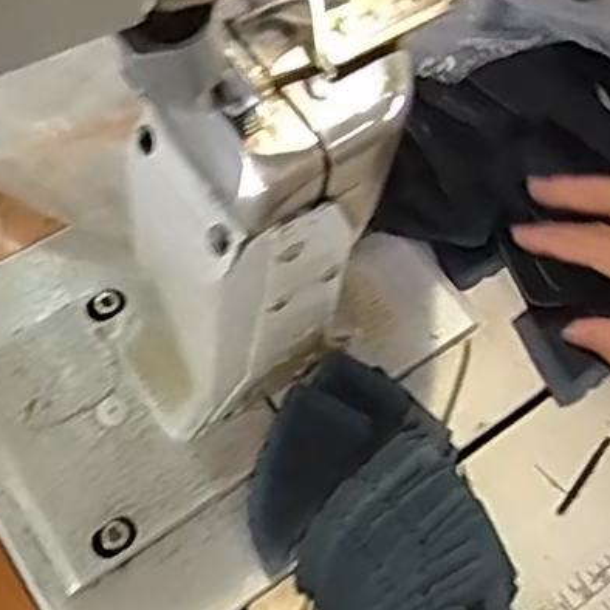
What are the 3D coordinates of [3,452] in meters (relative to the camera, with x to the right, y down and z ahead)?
(-0.116, 0.057, 0.367)

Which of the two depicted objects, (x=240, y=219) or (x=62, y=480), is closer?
(x=240, y=219)

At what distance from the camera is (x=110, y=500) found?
36.0cm

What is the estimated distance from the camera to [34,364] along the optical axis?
0.380 m

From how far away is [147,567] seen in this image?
363 mm

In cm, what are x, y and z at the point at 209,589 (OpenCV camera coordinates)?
(-3.6, 10.8, 36.4)

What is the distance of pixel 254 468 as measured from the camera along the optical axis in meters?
0.372

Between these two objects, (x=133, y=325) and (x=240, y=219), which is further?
(x=133, y=325)

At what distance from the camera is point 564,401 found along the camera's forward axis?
0.406m

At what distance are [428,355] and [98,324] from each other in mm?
139

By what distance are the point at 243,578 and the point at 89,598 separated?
0.058 metres

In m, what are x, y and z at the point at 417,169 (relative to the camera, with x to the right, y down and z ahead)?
(0.050, -0.060, 0.412)

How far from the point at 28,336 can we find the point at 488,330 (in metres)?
0.197

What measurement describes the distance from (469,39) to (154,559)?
0.232m

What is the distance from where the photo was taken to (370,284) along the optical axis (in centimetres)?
40.7

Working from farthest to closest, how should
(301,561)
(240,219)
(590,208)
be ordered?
(590,208)
(301,561)
(240,219)

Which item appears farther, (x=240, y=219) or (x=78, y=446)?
(x=78, y=446)

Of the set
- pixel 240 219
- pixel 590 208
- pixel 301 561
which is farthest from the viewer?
pixel 590 208

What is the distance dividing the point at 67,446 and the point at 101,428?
14 millimetres

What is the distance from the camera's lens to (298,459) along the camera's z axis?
0.367 meters

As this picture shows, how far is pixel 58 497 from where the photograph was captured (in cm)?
36.0

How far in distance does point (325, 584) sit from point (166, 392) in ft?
0.314

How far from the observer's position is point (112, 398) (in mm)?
376
